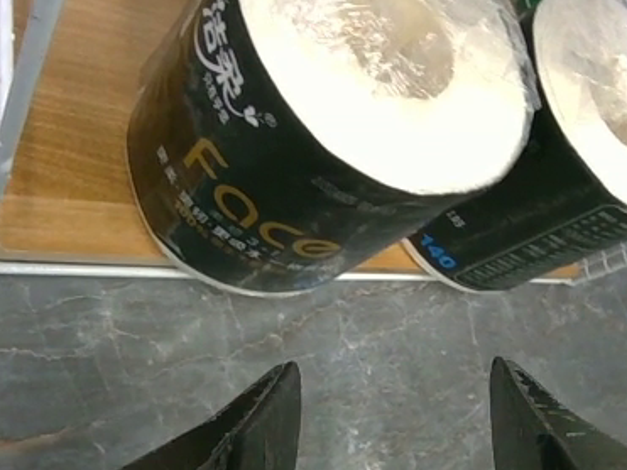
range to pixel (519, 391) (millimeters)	113
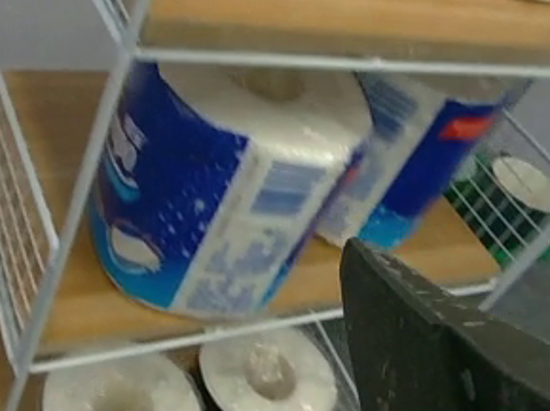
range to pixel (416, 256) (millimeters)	443
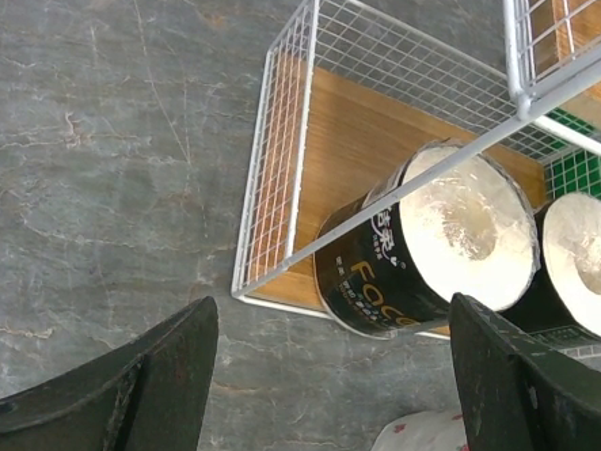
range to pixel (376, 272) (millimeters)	295
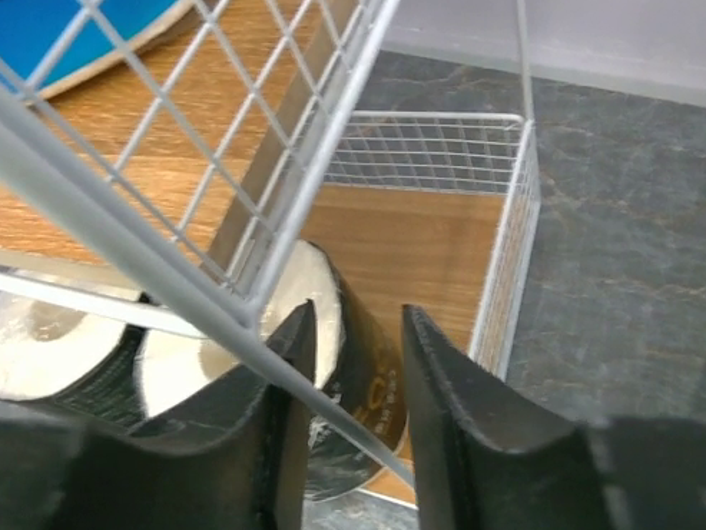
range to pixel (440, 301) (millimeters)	335
